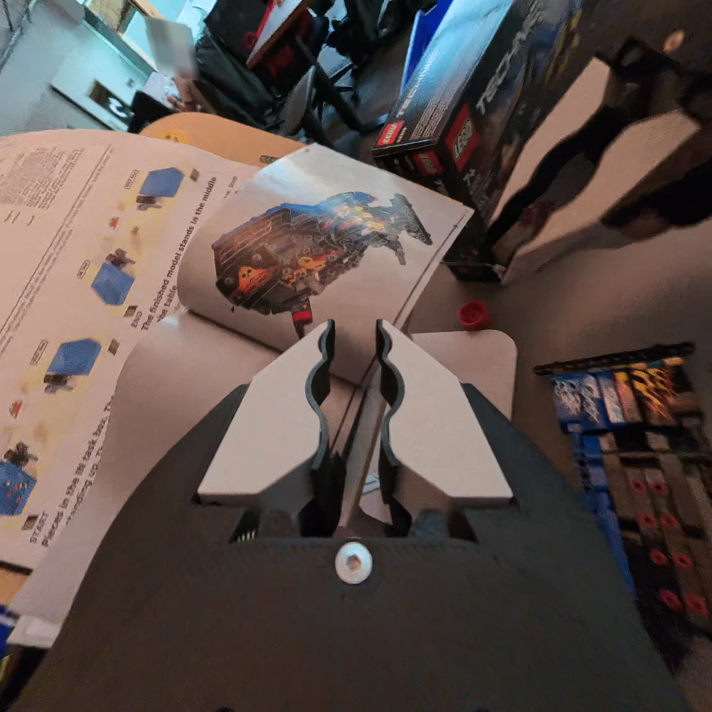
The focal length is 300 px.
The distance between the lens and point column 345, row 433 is 16.3 cm.
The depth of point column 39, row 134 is 23.3 cm.
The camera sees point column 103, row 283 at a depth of 19.9 cm.
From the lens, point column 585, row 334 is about 27.5 cm away.
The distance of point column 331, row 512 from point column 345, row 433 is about 4.4 cm.
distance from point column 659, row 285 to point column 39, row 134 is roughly 51.6 cm
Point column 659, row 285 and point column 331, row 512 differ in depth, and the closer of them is point column 331, row 512.
